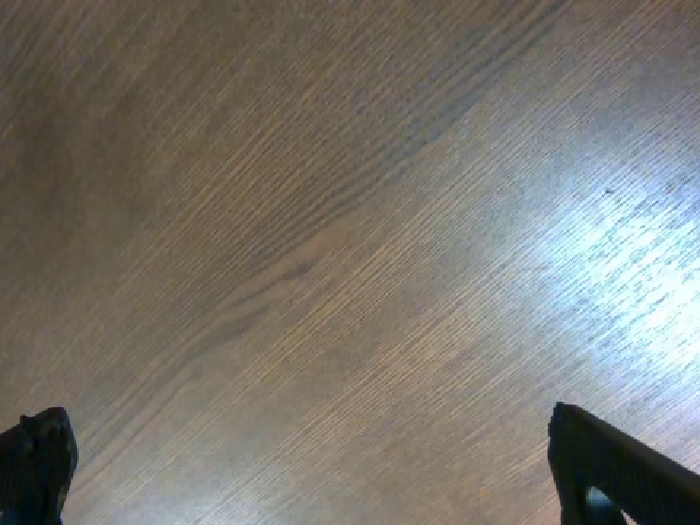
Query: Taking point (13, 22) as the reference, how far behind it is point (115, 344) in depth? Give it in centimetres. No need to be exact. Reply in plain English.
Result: Taking point (13, 22) as the reference, point (115, 344) is farther away by 5 cm.
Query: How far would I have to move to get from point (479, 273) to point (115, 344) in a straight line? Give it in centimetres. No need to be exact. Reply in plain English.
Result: As the crow flies, point (479, 273) to point (115, 344) is 21 cm.
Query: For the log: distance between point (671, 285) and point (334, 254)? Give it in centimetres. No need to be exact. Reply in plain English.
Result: The straight-line distance between point (671, 285) and point (334, 254) is 18 cm.
